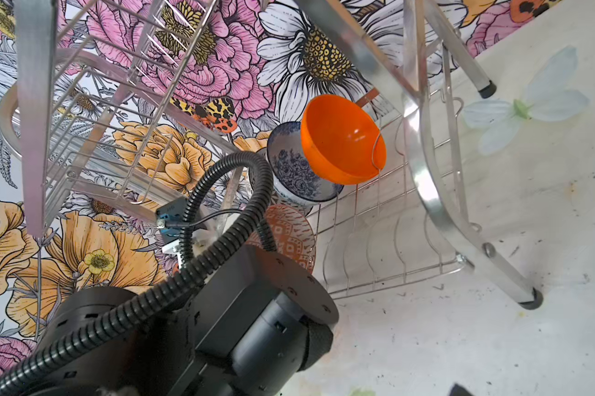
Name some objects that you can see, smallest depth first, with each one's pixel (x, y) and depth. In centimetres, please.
orange bowl: [341, 143]; 38.0 cm
blue patterned bowl: [294, 178]; 44.0 cm

